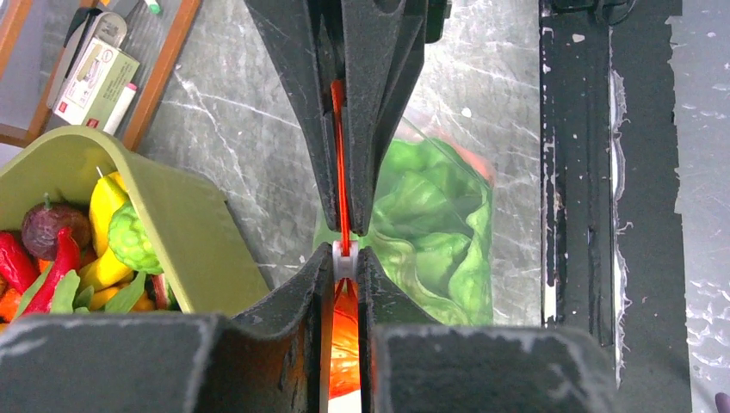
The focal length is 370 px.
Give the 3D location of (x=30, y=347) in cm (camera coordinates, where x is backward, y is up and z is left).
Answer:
(-3.3, -1.2, 3.0)

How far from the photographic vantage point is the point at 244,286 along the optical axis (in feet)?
1.204

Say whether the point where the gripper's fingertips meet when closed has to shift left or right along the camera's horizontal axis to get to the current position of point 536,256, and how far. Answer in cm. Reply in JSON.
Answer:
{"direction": "right", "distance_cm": 17.8}

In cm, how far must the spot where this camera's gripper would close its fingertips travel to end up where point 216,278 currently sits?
22.0

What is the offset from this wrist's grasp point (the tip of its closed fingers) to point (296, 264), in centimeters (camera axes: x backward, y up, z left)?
(-28.2, -4.7, 7.2)

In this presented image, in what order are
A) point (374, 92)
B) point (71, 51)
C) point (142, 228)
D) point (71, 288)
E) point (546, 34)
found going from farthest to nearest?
point (71, 51), point (546, 34), point (71, 288), point (142, 228), point (374, 92)

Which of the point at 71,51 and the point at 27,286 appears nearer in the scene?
the point at 27,286

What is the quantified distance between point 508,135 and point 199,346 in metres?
0.397

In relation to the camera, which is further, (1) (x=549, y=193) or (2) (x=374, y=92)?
(1) (x=549, y=193)

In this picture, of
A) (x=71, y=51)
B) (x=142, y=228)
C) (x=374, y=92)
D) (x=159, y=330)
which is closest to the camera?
(x=159, y=330)

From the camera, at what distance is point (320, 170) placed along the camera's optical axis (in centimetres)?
12.3

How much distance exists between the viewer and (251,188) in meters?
0.455

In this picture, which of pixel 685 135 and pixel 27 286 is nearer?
pixel 685 135

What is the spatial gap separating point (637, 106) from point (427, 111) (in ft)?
0.657

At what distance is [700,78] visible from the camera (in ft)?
1.117

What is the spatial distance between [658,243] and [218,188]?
1.558 ft

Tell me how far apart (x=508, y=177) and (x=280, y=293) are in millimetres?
337

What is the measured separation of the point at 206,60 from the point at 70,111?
0.181 metres

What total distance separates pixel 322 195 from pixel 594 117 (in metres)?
0.346

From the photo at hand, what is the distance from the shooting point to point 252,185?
454 mm

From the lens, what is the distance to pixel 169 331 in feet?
0.110

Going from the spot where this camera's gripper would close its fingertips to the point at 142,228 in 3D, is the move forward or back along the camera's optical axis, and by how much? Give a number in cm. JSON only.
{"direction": "forward", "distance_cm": 15.9}

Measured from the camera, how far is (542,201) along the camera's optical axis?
0.371m

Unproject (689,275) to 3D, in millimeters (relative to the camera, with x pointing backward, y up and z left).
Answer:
(-331, -60, -293)

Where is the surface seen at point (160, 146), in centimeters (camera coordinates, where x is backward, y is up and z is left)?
(-49.5, 8.3, 27.3)

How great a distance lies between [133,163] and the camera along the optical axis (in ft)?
1.005

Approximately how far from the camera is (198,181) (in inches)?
16.04
